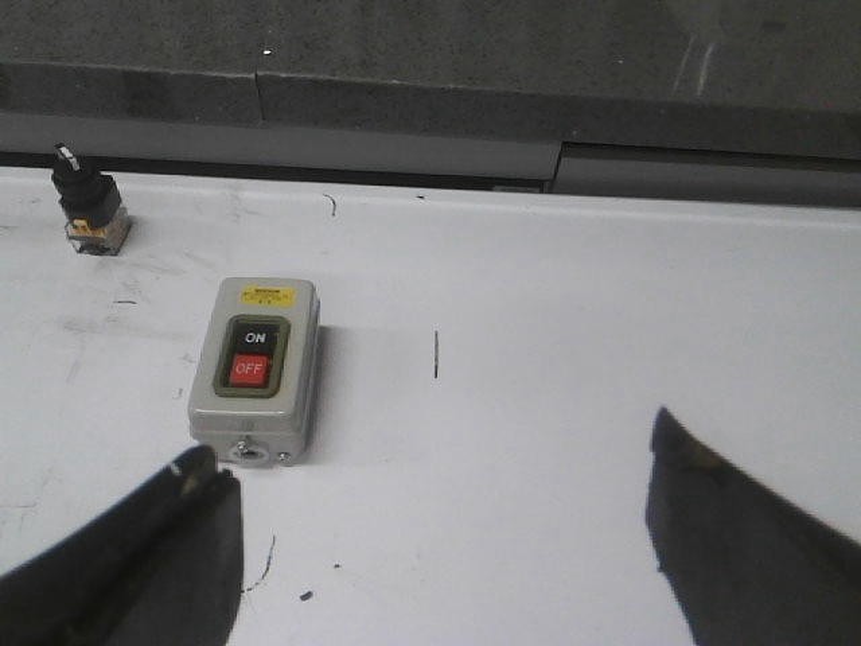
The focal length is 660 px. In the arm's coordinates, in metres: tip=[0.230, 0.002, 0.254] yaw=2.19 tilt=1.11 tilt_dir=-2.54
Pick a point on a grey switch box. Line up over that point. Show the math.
Grey switch box: pixel (252, 390)
Going straight down, the gripper lands: below the picture
Offset right in the picture ~ -0.090 m
Offset up in the picture ~ 0.143 m
Picture right, in the arm's axes = (cos(yaw), sin(yaw)) = (cos(2.19), sin(2.19)) = (-0.580, 0.814)
Picture up, in the arm's axes = (-sin(yaw), cos(yaw)) = (-0.814, -0.580)
Move = offset right * picture right + offset up * picture up = -0.090 * (-0.580, 0.814) + 0.143 * (-0.814, -0.580) = (-0.064, -0.156) m
Target = tip + move = (0.230, 0.002) + (-0.064, -0.156) = (0.166, -0.154) m
Distance to move = sqrt((-0.064)**2 + (-0.156)**2) = 0.169 m
Lined up before moving (within 0.02 m)? 0.169 >= 0.02, so no
